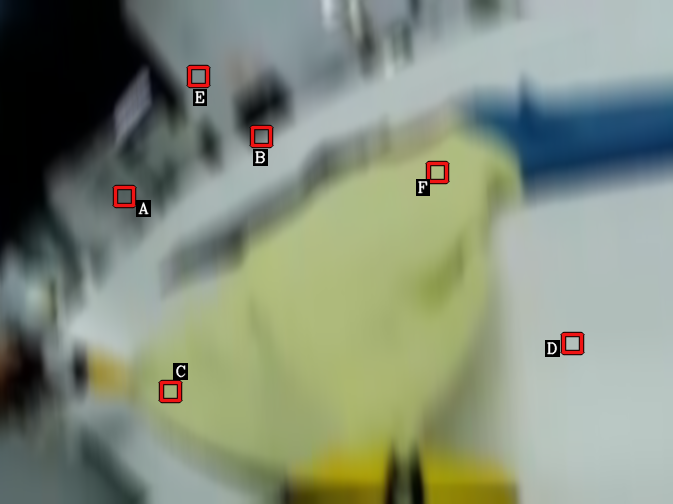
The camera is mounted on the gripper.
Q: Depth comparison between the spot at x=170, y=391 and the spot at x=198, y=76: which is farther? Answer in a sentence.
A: The spot at x=198, y=76 is the more distant one.
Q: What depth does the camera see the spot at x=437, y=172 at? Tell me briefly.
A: 0.34 m or so.
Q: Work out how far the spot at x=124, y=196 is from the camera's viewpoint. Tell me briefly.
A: Approximately 5.71 m.
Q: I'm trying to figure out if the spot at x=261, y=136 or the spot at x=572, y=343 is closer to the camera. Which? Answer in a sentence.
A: The closer one is the spot at x=572, y=343.
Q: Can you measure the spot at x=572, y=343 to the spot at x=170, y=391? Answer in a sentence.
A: I'd say 0.32 m.
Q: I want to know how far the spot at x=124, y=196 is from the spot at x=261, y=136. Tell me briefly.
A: Roughly 5.17 m in a straight line.
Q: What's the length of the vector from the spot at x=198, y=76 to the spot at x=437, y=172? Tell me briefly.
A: About 3.28 m.
